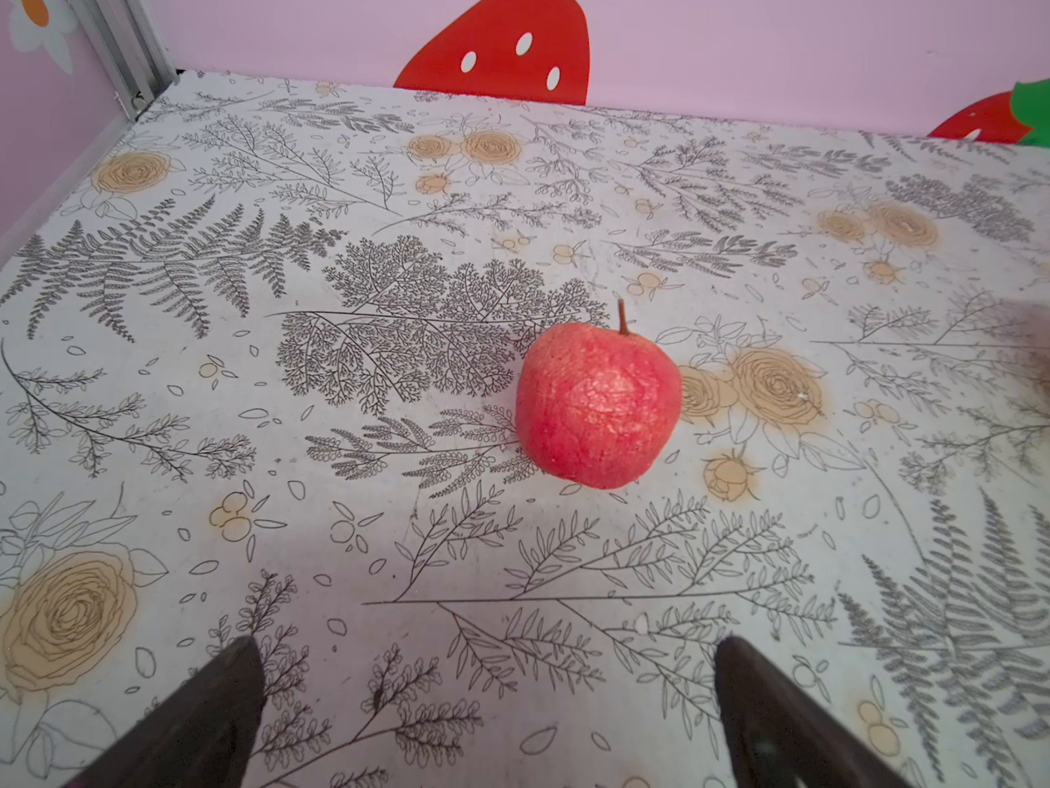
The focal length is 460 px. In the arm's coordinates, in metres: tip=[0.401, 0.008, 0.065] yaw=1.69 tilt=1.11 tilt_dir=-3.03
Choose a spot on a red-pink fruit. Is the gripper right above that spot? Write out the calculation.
Red-pink fruit: at (602, 383)
Spot straight below the gripper: (488, 694)
Gap right in the picture ~ 0.033 m
Gap up in the picture ~ 0.070 m
Picture right, in the arm's axes = (cos(yaw), sin(yaw)) = (cos(1.69), sin(1.69)) = (-0.119, 0.993)
Picture up, in the arm's axes = (-sin(yaw), cos(yaw)) = (-0.993, -0.119)
Move = gap right * picture right + gap up * picture up = 0.033 * (-0.119, 0.993) + 0.070 * (-0.993, -0.119) = (-0.073, 0.024) m
New position = tip + move = (0.401, 0.008) + (-0.073, 0.024) = (0.328, 0.032) m
Length of the move = sqrt((-0.073)**2 + 0.024**2) = 0.077 m
Lined up (within 0.02 m)? 0.077 >= 0.02, so no
